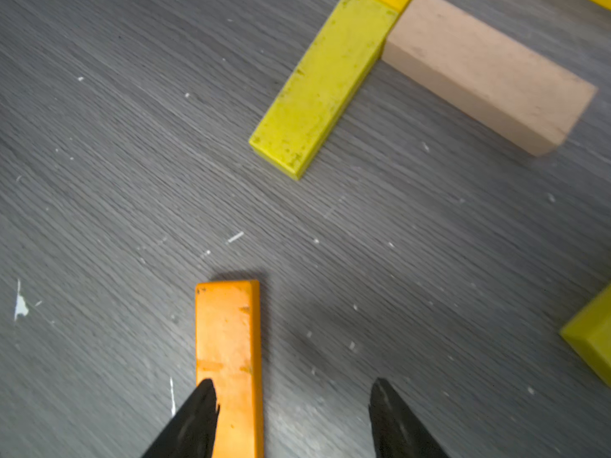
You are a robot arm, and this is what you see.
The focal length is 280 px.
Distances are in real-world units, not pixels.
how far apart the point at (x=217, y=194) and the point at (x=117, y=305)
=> I'd say 7.7 cm.
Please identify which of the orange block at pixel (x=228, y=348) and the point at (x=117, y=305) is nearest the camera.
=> The nearer one is the orange block at pixel (x=228, y=348).
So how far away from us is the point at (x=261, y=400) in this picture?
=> Estimated at 13.3 cm.
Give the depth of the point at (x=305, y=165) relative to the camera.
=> I'd estimate 13.6 cm.
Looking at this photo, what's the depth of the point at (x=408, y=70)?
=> Maybe 14.1 cm.
